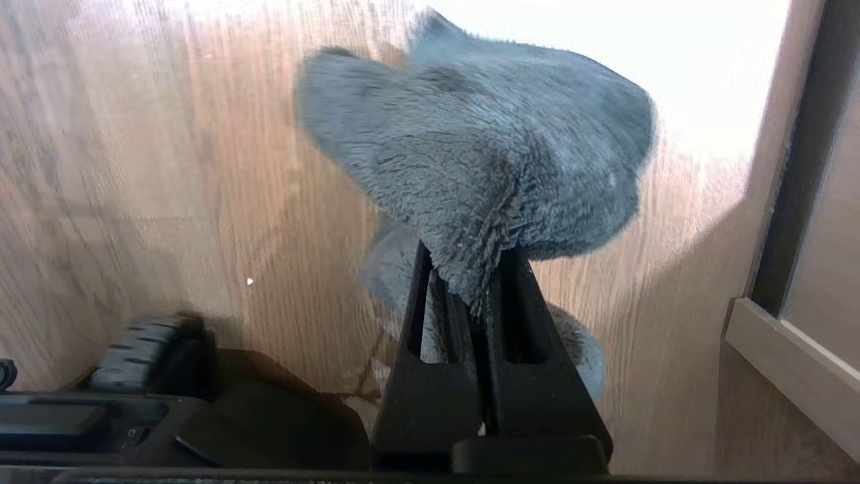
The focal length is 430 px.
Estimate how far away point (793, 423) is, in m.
0.577
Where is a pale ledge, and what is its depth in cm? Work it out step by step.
Location: (786, 364)
Edges: (784, 395), (827, 349)
Size in pixels = √((827 − 784)² + (395 − 349)²) = 63 px
True size ≈ 6.2 cm
Depth = focal length × true size ÷ size in pixels = 430 × 6.2 ÷ 63 = 42.3 cm
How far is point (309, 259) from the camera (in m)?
0.506
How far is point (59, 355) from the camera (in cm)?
56.4
